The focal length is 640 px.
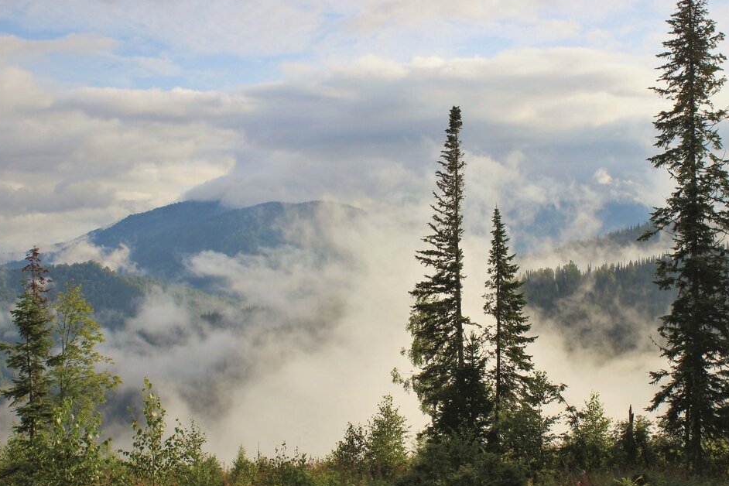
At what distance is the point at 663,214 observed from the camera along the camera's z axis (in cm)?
2223

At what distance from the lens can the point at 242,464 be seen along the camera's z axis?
949 inches

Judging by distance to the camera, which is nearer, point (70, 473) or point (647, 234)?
point (70, 473)

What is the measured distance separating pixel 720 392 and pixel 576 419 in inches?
255

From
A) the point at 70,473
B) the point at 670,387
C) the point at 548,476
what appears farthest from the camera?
the point at 670,387

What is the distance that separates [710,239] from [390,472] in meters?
14.9

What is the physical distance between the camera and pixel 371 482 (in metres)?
21.0

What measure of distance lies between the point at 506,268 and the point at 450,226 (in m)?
3.31

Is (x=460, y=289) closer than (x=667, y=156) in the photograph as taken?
No

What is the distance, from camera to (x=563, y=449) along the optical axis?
991 inches

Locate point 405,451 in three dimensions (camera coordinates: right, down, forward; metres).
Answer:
(1.99, 9.90, 30.29)

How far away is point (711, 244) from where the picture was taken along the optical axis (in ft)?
71.5

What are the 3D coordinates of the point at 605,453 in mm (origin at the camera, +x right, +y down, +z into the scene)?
(9613, 8372, 25074)

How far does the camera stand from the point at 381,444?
95.1ft

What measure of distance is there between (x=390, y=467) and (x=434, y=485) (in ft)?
45.6

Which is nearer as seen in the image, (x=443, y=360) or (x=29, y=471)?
(x=29, y=471)

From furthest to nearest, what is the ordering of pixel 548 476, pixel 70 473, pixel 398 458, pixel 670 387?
pixel 398 458 → pixel 670 387 → pixel 548 476 → pixel 70 473

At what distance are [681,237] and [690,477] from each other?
8.11 m

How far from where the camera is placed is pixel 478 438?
82.7ft

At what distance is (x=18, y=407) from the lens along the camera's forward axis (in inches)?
1220

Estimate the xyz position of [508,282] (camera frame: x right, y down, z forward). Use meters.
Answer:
(6.94, 1.88, 30.45)

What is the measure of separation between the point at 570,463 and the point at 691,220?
34.2 ft

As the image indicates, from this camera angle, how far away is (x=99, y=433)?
996cm
